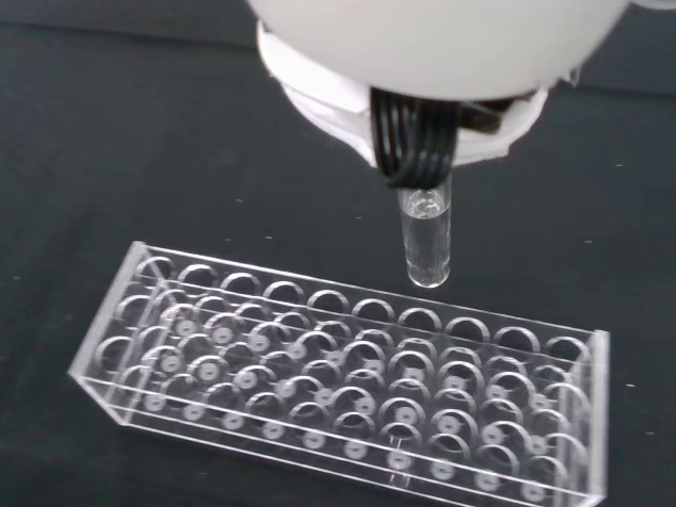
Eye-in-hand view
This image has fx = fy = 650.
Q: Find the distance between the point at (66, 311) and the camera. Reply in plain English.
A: Depth: 418 millimeters.
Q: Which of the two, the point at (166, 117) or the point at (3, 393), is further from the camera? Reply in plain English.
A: That's the point at (166, 117).
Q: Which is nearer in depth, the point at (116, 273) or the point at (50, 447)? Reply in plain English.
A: The point at (50, 447) is the nearer one.
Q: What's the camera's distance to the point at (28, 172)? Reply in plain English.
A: Close to 482 millimeters.
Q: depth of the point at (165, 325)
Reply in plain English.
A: 402 millimeters from the camera.
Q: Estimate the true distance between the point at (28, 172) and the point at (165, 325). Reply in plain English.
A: Somewhere around 178 millimeters.
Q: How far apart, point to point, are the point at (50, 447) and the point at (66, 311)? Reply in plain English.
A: 88 millimeters
